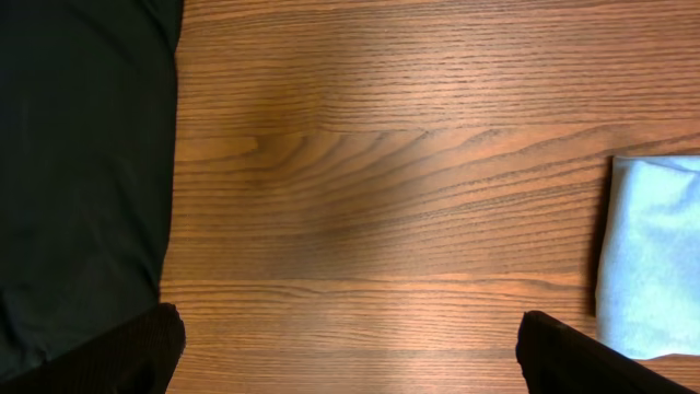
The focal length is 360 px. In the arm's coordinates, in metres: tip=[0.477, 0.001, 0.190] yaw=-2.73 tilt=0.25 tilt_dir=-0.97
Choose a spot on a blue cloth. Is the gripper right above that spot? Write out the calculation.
Blue cloth: at (648, 296)
Where the gripper would land: (361, 189)
Gap right in the image ≈ 0.225 m
Gap up in the image ≈ -0.077 m
Image right, in the arm's axes = (cos(yaw), sin(yaw)) = (cos(-2.73), sin(-2.73)) = (-0.916, -0.400)
Image up, in the arm's axes = (-sin(yaw), cos(yaw)) = (0.400, -0.916)
Move = gap right × image right + gap up × image up = 0.225 × (-0.916, -0.400) + (-0.077) × (0.400, -0.916) = (-0.237, -0.019) m
Target = tip + move = (0.477, 0.001) + (-0.237, -0.019) = (0.240, -0.018) m
Distance to move = √((-0.237)² + (-0.019)²) = 0.238 m
Lined up (within 0.02 m)? 0.238 ≥ 0.02, so no
